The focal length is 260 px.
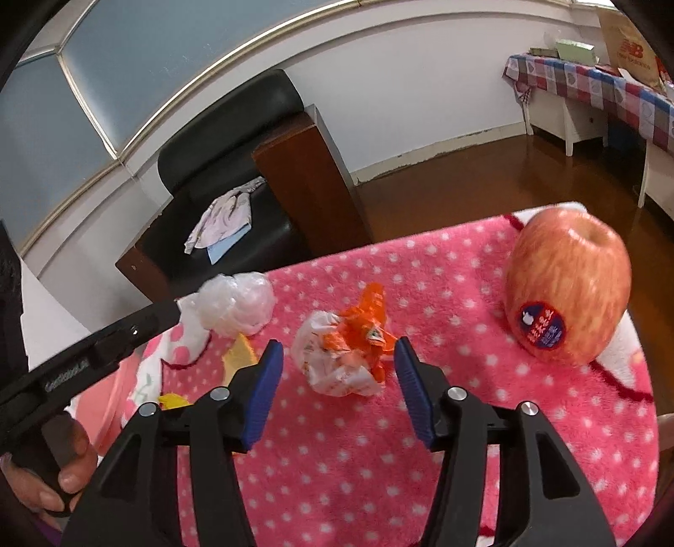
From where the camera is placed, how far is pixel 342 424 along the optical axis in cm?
14.3

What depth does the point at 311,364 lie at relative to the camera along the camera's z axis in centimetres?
13.9

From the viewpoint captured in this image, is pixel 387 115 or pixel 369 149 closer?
pixel 387 115

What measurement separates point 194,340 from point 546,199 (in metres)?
1.242

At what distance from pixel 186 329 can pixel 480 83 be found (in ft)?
5.431

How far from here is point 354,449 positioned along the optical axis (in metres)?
0.129

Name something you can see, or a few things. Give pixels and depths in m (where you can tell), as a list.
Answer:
- apple [565, 286]
- plastic bag [236, 303]: 0.194 m

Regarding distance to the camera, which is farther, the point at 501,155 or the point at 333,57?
the point at 501,155

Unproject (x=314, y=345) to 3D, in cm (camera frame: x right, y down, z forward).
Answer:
(-1.3, 3.9, 14.3)

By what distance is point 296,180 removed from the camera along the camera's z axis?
0.628m

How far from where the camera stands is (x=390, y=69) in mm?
967

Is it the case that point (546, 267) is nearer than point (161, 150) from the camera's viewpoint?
Yes

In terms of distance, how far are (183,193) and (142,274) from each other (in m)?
0.458

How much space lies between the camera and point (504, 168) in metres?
1.026

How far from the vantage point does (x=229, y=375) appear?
19.5cm

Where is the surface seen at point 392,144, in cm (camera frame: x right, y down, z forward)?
(30.3, -73.1, 128.0)

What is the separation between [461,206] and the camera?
97.8 centimetres

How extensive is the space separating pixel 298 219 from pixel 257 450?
2.069ft
